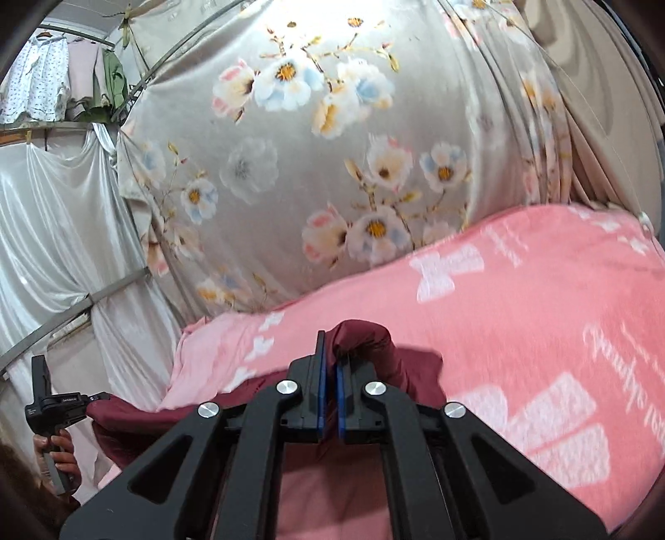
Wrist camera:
Quick sanity check: the surface at [476, 352] more than 16 centimetres out from the camera? Write 1 for yes and 0 for no.
1
Please estimate how far the surface at [476, 352] lies from the surface at [292, 432]. Measure in centimetres.
Roughly 43.7 centimetres
I need to know: is the surface at [292, 432] nearer the camera than the surface at [524, 360] is? Write 1 for yes and 0 for no.
1
Looking at this photo, what's the depth of the surface at [201, 306]? Measure in centimetres.
Roughly 103.7 centimetres
